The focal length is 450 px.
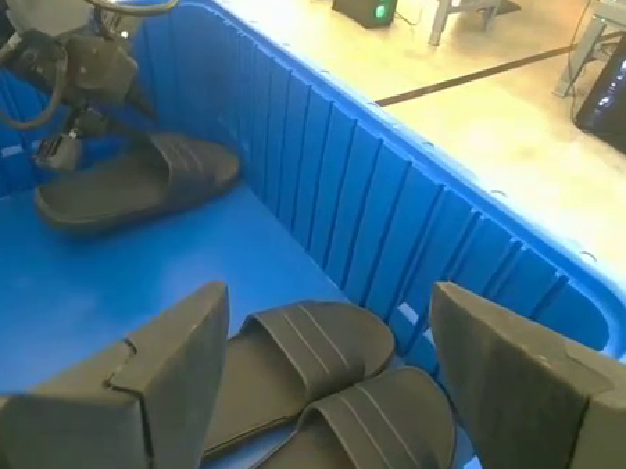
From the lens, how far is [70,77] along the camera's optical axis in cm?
38.0

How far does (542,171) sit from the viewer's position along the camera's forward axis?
7.360 feet

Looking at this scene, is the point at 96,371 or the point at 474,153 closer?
the point at 96,371

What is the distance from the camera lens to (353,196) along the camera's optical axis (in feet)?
1.29

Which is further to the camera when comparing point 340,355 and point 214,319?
point 340,355

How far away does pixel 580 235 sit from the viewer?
1.93 metres

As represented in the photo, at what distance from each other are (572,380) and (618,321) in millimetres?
213

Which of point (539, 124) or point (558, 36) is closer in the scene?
point (539, 124)

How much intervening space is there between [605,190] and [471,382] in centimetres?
250.1

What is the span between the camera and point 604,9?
249.3cm

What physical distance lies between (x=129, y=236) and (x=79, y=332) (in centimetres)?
12.8

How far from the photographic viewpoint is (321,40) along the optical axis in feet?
10.34

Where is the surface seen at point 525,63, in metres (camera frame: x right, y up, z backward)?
(1.477, 1.196, -3.159)

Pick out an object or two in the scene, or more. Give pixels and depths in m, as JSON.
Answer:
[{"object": "black sandal", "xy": [142, 181], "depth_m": 0.525}]

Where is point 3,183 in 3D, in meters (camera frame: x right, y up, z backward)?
(-0.373, 0.061, -0.520)

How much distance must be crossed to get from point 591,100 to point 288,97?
2.68 m

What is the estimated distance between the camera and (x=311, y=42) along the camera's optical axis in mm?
3120

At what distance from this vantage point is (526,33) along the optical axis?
3576 millimetres
